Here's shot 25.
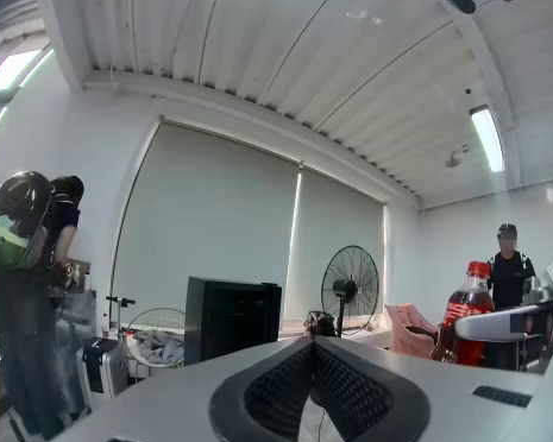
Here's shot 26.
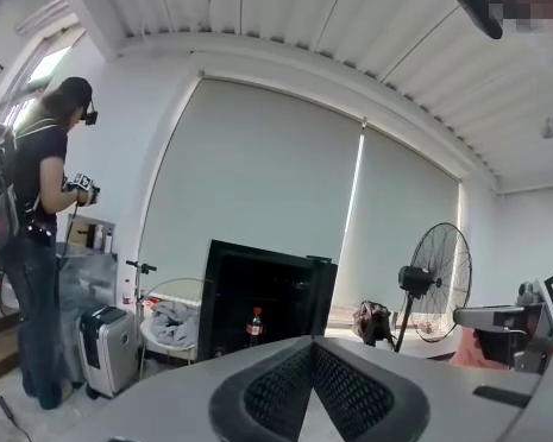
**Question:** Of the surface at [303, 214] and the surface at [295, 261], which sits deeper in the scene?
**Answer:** the surface at [303, 214]

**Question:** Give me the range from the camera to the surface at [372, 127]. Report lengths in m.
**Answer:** 1.73 m

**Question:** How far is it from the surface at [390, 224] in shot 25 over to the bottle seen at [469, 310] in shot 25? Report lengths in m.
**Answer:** 3.17 m

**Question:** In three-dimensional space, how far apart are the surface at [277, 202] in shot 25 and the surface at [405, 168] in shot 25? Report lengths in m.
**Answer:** 2.14 m

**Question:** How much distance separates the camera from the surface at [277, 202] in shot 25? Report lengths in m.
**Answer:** 2.16 m

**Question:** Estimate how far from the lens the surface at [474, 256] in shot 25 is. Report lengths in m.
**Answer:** 1.93 m

